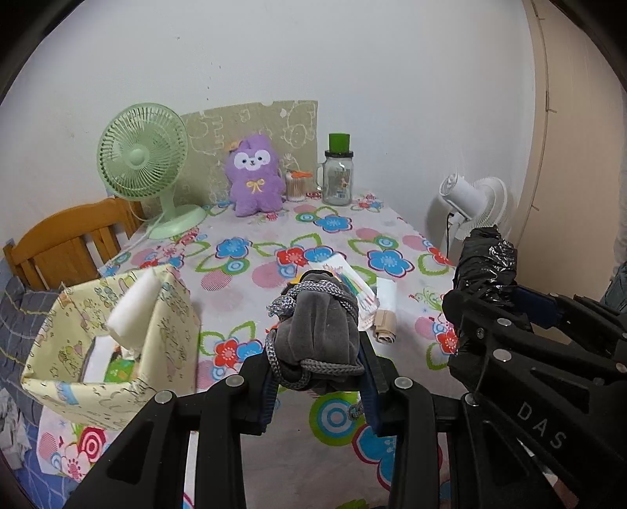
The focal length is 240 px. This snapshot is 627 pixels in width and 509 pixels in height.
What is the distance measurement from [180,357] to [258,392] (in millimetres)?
163

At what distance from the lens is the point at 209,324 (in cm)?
29.0

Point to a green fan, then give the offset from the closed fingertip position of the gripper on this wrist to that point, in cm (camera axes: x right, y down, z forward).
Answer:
(143, 157), offset (-33.6, -26.2, 20.9)

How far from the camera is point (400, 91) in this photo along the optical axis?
1.825 ft

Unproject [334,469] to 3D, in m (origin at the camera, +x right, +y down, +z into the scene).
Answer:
(0.016, 0.167, 0.156)

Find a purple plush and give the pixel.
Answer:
(257,176)

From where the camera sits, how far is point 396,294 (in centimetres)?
33.4

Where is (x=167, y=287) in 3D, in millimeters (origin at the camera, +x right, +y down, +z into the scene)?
(-145, 14, 203)

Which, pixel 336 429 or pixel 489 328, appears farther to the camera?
pixel 336 429

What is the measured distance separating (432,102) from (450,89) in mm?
111

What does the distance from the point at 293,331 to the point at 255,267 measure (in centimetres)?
31.5

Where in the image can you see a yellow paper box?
[165,313]

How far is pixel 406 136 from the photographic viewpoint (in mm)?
656

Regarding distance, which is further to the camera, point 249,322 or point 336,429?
point 249,322

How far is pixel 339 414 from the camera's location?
20.0 cm

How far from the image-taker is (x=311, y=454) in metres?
0.168

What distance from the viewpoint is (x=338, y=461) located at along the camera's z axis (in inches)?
6.36

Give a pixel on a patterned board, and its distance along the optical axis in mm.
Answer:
[274, 121], 563 mm

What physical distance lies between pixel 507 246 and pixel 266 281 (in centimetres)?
31.5

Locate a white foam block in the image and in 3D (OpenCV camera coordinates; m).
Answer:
(133, 309), at (-0.156, 0.031, 0.162)

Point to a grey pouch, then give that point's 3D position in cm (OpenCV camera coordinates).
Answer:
(318,329), at (0.1, 2.2, 9.3)

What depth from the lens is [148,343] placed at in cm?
14.5
